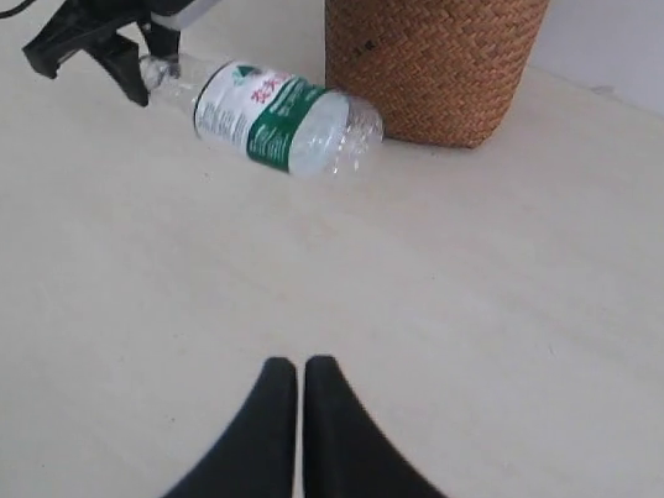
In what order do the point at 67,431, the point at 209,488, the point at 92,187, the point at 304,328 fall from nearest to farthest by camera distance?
the point at 209,488
the point at 67,431
the point at 304,328
the point at 92,187

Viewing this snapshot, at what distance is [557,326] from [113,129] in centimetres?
43.1

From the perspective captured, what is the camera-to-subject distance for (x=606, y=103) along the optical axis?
637 mm

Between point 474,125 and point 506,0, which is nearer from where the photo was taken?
point 506,0

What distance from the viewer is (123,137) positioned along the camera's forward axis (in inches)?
22.56

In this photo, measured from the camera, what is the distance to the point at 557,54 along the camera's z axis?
0.65 m

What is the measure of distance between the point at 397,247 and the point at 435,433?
15.7 centimetres

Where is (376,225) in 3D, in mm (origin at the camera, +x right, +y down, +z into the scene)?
(37, -19, 504)

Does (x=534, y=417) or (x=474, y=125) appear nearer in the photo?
(x=534, y=417)

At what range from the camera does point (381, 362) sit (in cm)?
41.3

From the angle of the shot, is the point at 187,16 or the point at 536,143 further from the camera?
the point at 536,143

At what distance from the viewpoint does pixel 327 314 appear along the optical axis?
1.440 ft

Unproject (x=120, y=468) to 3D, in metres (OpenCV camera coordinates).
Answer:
(-0.124, 0.129, 0.357)

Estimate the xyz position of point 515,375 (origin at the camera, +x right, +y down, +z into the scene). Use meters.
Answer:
(0.120, 0.083, 0.411)

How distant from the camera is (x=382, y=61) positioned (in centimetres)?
51.5

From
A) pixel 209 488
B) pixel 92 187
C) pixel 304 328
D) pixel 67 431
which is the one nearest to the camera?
pixel 209 488

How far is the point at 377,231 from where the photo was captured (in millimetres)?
498

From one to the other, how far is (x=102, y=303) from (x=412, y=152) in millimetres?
306

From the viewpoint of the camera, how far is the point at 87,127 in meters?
0.58

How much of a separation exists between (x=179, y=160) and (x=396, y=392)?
295mm

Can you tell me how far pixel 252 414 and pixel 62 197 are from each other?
0.48 meters

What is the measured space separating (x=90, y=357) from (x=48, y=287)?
3.01 inches

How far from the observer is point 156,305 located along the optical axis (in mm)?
438
